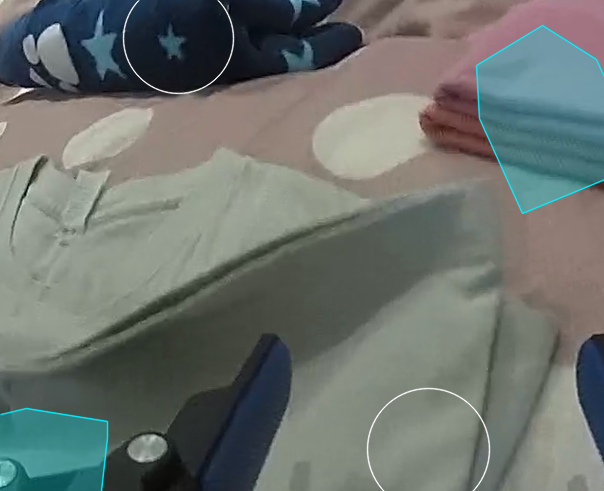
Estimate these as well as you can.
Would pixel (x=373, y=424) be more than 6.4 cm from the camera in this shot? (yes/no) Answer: Yes
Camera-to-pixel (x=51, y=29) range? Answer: ~45.2 cm
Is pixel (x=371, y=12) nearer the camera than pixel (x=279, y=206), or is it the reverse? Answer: Pixel (x=279, y=206)
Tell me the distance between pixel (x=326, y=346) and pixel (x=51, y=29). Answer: ~44.1 cm
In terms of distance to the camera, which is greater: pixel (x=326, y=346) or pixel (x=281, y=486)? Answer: Pixel (x=326, y=346)
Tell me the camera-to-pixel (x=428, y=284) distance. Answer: ~16.5 cm
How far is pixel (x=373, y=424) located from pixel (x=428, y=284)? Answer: ~4.7 cm
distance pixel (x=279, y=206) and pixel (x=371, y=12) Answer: ~33.8 cm
